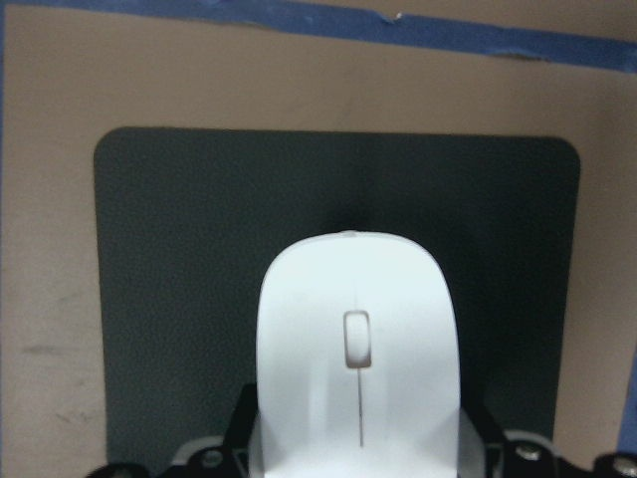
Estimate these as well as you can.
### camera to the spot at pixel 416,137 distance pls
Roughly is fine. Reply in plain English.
Along the camera's viewing axis, the spot at pixel 416,137 is 16 centimetres out.

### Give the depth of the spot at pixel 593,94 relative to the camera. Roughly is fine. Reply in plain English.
In this image, the depth of the spot at pixel 593,94 is roughly 16 centimetres.

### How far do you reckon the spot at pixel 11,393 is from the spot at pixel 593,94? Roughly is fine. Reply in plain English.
The vector from the spot at pixel 11,393 to the spot at pixel 593,94 has a length of 23 centimetres.

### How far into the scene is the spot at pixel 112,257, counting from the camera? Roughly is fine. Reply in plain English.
From the viewpoint of this photo, the spot at pixel 112,257 is 16 centimetres away.

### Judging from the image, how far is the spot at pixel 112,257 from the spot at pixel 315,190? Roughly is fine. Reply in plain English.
Going straight from the spot at pixel 112,257 to the spot at pixel 315,190 covers 7 centimetres.

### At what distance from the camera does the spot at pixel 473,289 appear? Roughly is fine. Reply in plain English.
Along the camera's viewing axis, the spot at pixel 473,289 is 16 centimetres out.

